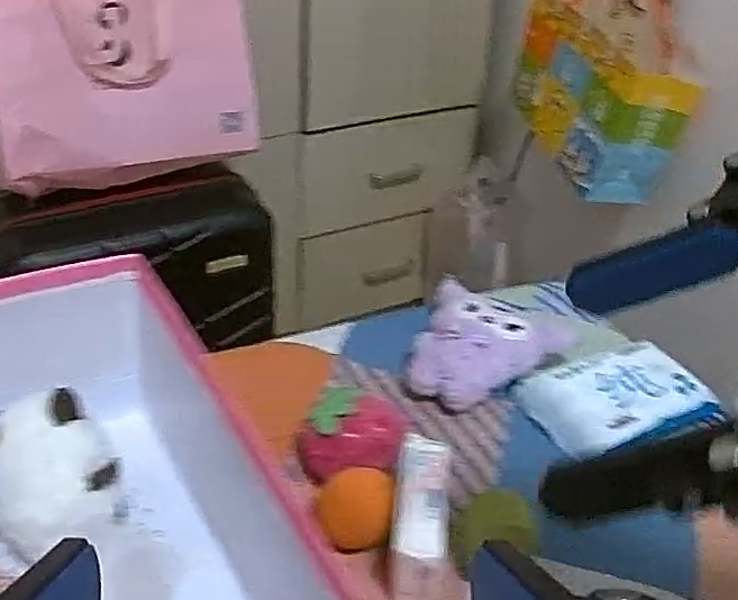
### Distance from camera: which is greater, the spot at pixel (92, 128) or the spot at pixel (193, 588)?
I'd go with the spot at pixel (92, 128).

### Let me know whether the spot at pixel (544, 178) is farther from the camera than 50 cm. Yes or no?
yes

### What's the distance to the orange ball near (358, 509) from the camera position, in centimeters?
It's roughly 40.1 cm from the lens.

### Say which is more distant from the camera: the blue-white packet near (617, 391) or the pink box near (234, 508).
Farther: the blue-white packet

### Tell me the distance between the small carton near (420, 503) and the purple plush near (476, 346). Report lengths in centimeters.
15.3 cm

